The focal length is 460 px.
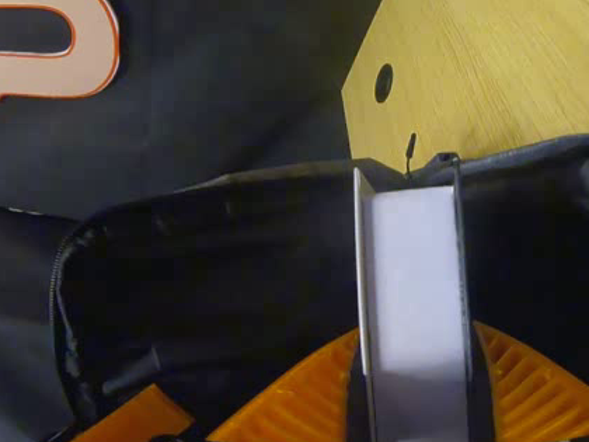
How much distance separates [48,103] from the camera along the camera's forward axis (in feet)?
2.111

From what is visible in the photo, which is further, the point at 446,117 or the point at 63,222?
the point at 63,222

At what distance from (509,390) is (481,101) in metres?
0.305

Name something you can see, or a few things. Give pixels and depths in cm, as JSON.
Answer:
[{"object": "white book", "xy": [415, 331], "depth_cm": 12.5}]

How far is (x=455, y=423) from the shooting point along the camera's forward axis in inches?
4.42

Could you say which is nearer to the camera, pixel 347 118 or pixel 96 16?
pixel 96 16

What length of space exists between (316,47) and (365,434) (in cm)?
64.5

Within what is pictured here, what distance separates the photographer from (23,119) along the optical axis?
2.184ft

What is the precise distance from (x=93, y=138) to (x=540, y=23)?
724 millimetres

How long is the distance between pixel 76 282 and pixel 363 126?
0.504 meters

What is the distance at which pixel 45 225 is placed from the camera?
0.875 m

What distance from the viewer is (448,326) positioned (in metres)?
0.122

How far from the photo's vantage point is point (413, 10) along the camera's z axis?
464 mm

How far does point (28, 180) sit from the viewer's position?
804 millimetres

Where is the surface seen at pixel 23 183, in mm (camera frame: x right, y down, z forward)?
(-572, -56, 807)

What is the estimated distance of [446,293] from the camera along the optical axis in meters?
0.125

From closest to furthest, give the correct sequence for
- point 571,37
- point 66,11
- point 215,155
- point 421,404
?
point 421,404 → point 571,37 → point 66,11 → point 215,155

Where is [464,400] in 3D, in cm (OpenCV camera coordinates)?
(4.4, 6.1, 11.3)
